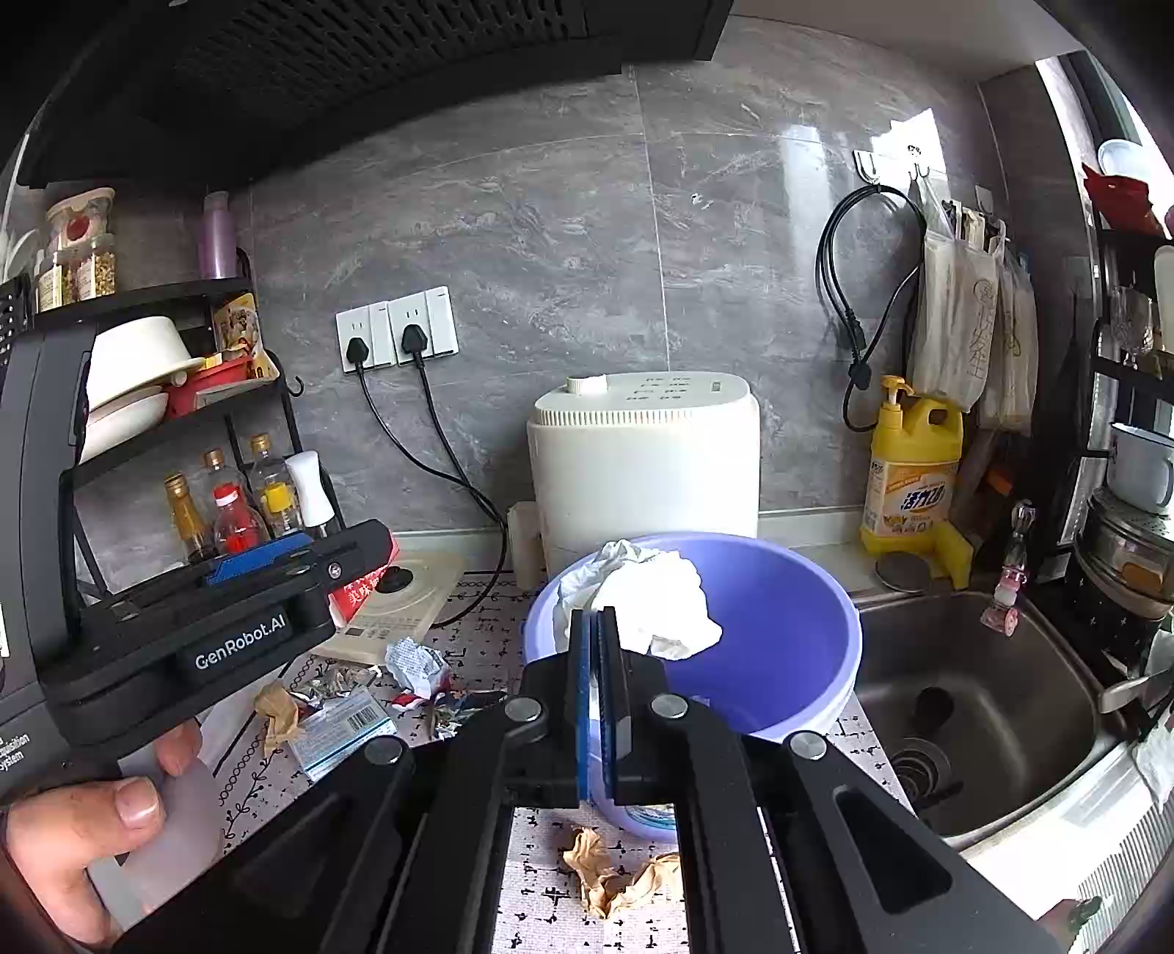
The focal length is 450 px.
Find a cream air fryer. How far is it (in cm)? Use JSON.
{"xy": [629, 455], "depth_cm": 32.8}
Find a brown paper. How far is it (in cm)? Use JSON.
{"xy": [275, 704], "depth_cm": 31.6}
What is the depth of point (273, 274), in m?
0.49
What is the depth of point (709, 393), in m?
0.36
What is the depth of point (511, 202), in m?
0.45
